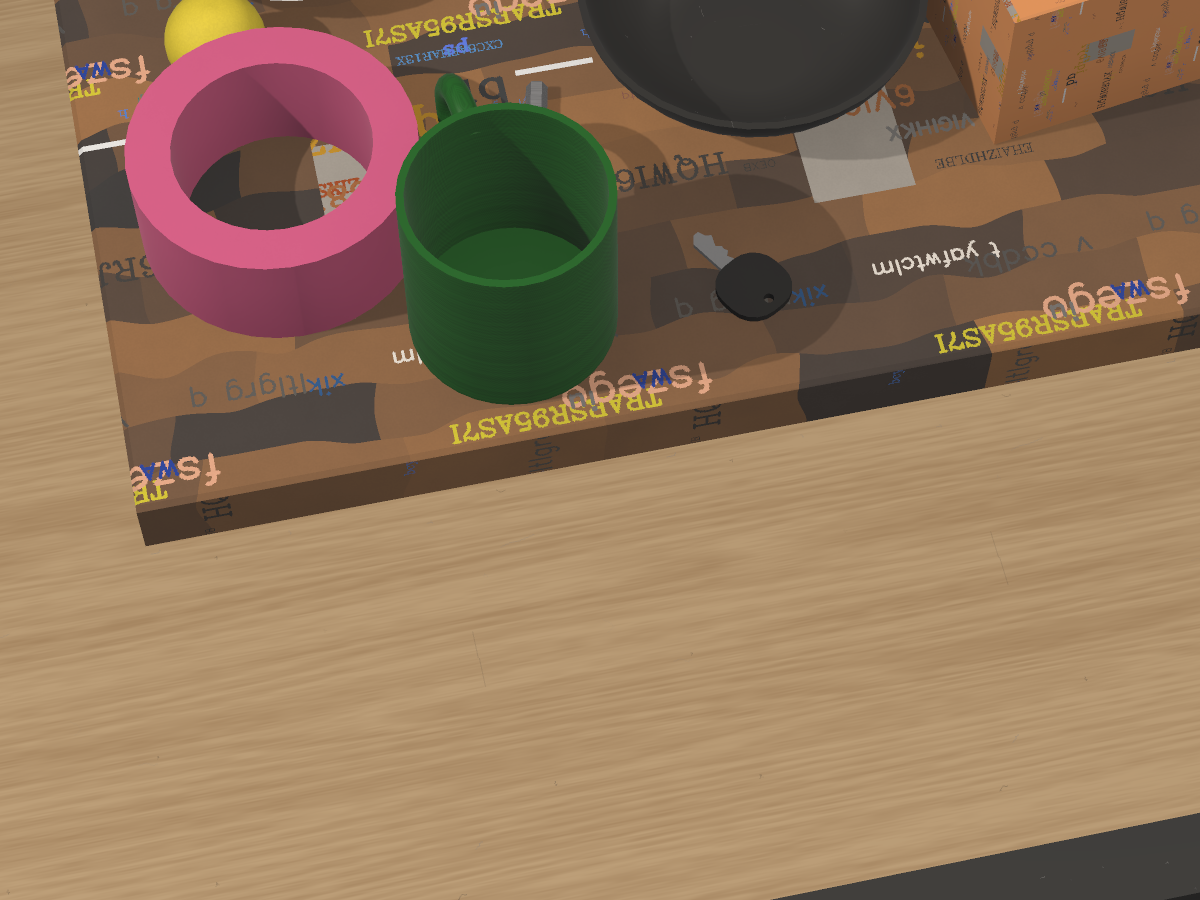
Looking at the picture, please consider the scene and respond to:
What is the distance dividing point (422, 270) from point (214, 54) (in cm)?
14.3

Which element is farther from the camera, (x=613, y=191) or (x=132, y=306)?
(x=132, y=306)

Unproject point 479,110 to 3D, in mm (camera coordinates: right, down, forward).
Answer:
(-44, -123, 1179)

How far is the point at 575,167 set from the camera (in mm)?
1195

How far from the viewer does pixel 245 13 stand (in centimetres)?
126.0

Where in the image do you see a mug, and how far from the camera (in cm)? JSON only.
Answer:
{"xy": [508, 226], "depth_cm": 124.5}

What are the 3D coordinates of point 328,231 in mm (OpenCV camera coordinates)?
(-100, -80, 1193)

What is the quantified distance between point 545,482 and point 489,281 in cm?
109.4

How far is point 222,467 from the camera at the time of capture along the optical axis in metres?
1.200

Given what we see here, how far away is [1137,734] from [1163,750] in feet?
0.065

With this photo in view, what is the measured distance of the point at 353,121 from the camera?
124.3 cm

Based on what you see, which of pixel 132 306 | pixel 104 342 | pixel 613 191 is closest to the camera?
pixel 613 191

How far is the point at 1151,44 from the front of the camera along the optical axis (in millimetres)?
1248

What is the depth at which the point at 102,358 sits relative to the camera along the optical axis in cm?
228.5

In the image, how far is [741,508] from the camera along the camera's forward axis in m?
2.222

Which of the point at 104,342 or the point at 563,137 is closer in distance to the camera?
the point at 563,137

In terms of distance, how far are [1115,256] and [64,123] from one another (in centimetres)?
129.7

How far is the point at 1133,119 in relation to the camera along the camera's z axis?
1274mm
